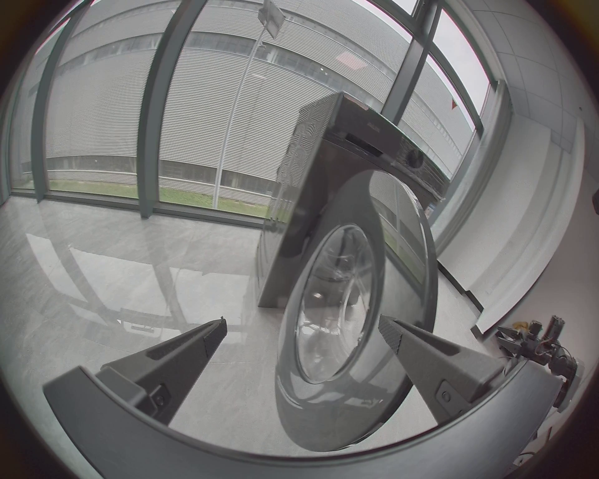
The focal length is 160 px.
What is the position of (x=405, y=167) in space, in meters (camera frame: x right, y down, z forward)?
(0.317, -0.212, 0.405)

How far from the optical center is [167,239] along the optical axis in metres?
0.805

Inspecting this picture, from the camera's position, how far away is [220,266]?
819 mm

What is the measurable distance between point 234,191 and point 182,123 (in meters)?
0.576

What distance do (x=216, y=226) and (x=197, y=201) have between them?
25.0 centimetres

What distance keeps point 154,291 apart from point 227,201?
78.2cm

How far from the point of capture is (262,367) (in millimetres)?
502

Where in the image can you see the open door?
(349, 312)

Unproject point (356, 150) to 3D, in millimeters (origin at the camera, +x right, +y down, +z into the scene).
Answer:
(142, -220, 360)

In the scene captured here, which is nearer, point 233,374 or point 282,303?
point 233,374

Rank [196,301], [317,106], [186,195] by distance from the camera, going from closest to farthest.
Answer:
[317,106], [196,301], [186,195]

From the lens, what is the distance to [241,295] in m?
0.735

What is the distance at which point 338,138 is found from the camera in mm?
335

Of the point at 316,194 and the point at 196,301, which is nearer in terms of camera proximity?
the point at 316,194

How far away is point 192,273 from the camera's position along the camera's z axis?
28.13 inches

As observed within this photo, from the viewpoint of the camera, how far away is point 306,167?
1.261 ft

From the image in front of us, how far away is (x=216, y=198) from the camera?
1092 millimetres

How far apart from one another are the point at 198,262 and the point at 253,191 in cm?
62.6
